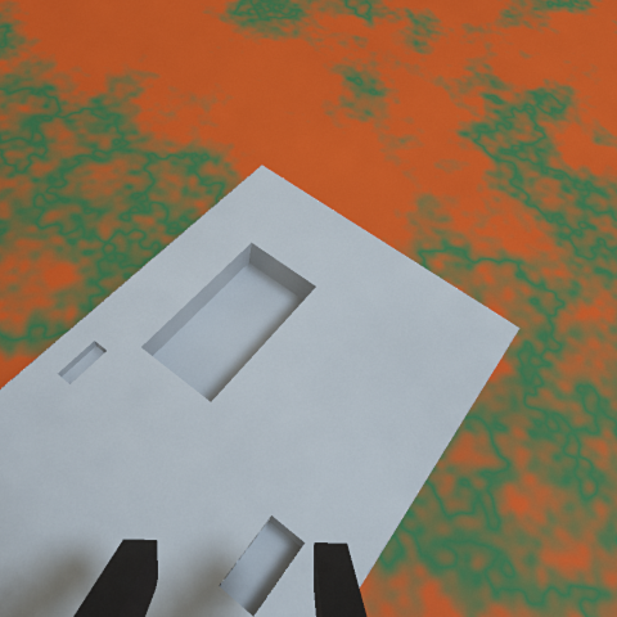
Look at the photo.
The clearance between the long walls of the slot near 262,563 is 1.2 centimetres.
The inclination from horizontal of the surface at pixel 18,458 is 0°.
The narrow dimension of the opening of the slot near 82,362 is 0.6 centimetres.
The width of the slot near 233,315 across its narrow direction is 2.9 centimetres.
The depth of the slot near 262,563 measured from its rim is 0.7 centimetres.
